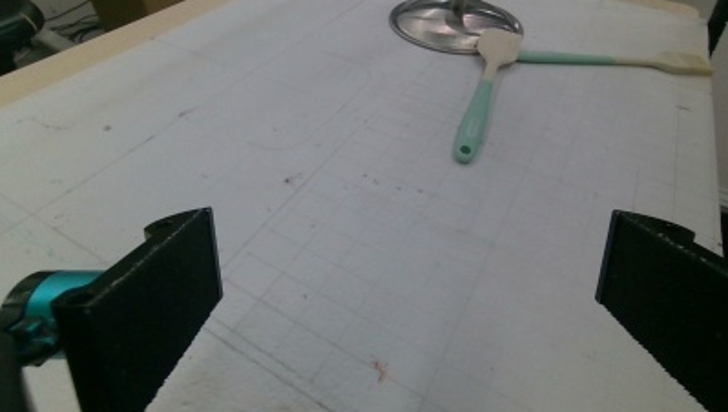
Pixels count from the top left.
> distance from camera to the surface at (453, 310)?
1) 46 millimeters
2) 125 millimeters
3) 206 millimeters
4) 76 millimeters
3
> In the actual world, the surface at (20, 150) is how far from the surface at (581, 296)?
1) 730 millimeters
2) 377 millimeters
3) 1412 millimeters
2
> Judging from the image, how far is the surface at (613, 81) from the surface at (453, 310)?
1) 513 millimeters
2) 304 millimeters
2
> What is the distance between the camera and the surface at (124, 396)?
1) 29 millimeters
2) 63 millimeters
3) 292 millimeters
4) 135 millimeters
2
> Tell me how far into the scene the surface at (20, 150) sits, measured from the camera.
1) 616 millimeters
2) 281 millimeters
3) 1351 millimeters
2
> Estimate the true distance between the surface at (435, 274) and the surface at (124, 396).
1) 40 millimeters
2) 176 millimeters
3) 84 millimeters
2
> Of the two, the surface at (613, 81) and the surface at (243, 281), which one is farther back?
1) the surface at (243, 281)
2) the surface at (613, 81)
2
